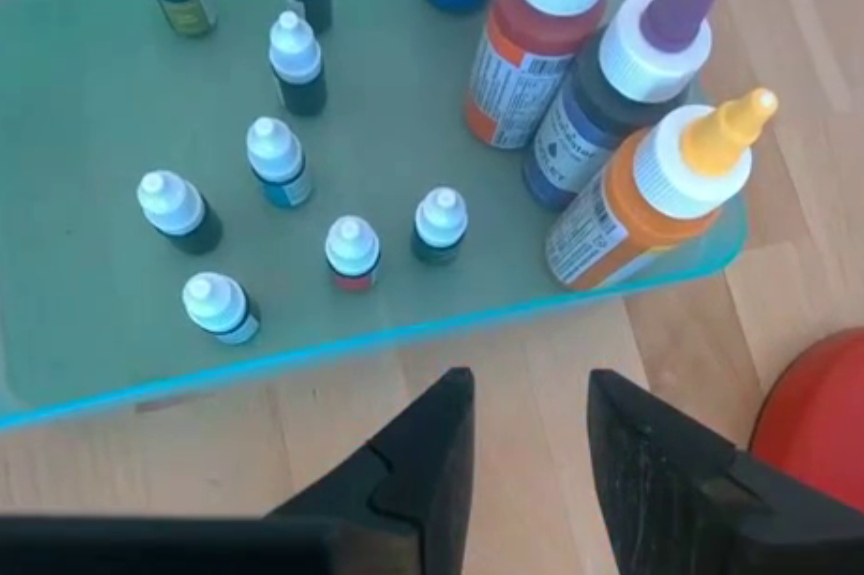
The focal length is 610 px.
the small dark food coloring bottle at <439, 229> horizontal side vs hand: left
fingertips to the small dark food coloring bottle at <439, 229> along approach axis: 10.6 cm
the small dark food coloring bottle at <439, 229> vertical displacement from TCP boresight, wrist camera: 0.7 cm up
